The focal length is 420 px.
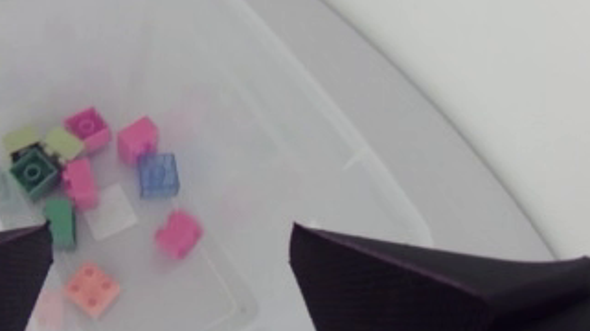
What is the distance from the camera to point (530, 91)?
0.439 meters

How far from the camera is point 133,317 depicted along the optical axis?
0.939ft

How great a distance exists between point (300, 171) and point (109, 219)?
173mm

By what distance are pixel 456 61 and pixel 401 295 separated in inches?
19.16

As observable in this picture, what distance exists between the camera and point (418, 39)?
0.513 meters

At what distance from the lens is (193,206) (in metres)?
0.341

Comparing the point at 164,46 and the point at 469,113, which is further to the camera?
the point at 469,113

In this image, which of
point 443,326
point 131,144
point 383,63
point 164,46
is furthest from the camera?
point 383,63

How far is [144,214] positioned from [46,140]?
0.102m

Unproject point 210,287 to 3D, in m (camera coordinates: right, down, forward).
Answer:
(-0.064, 0.098, 0.320)

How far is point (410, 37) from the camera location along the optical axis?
0.519 m

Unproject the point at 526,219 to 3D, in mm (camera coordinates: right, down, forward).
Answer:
(319, 77, 502)

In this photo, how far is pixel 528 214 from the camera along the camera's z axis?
0.512 m

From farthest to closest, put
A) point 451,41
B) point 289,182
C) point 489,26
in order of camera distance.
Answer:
point 451,41
point 489,26
point 289,182

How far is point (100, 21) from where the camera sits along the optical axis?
275mm

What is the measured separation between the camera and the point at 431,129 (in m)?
0.510

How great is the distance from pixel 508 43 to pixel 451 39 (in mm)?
77

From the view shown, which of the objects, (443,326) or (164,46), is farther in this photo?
(164,46)

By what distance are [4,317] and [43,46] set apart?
0.847ft

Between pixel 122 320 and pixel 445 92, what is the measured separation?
45.9 cm

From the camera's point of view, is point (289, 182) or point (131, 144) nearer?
point (289, 182)

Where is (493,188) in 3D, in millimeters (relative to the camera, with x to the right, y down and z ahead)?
(262, 34, 503)

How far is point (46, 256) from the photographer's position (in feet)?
0.294
